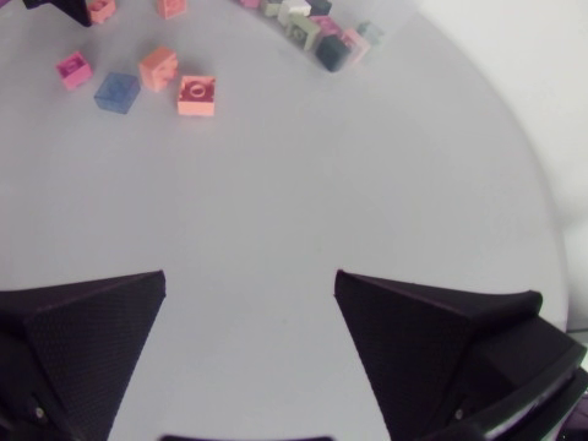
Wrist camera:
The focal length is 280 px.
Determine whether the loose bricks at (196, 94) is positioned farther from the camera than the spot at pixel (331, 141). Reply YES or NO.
NO.
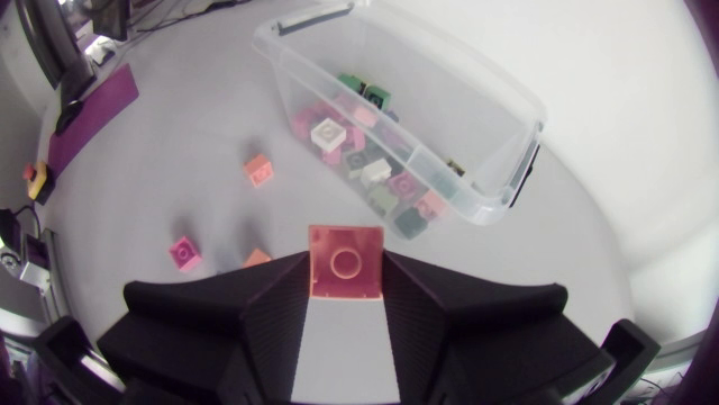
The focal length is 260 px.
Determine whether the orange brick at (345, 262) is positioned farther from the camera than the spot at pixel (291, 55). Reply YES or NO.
NO.
